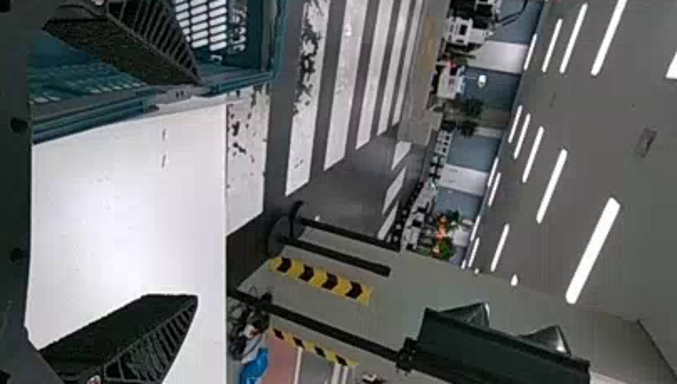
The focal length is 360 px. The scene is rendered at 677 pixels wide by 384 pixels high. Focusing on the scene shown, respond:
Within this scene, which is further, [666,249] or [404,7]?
[404,7]

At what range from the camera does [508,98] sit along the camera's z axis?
1271.7 centimetres

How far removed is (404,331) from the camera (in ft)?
8.33

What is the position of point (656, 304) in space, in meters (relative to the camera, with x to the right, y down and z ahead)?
(2.224, 0.788, 2.549)

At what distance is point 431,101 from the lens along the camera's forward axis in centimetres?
863.6

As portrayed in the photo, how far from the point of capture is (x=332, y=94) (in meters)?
3.07

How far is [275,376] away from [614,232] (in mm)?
3375

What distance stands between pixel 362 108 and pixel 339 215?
1257mm

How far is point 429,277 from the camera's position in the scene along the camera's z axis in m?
2.87

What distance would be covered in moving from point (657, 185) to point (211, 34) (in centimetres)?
368.6

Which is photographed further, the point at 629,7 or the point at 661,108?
the point at 629,7

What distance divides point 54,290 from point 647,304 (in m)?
3.46

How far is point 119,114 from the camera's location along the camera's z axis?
0.804 ft

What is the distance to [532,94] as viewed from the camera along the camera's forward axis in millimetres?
9744

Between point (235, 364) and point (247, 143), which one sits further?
point (235, 364)

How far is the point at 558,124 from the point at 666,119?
3.60 metres

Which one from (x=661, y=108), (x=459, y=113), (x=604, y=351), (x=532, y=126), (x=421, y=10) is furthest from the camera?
(x=459, y=113)

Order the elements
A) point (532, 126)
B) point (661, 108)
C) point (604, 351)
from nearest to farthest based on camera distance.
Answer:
point (604, 351) < point (661, 108) < point (532, 126)

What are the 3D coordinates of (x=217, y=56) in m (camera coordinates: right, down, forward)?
(-0.148, -0.165, 0.437)

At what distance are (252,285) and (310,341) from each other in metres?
0.67

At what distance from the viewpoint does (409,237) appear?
9.49 m

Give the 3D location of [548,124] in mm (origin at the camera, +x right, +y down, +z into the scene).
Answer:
(4143, -1324, 7145)

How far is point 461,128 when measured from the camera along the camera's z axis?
1336.6cm
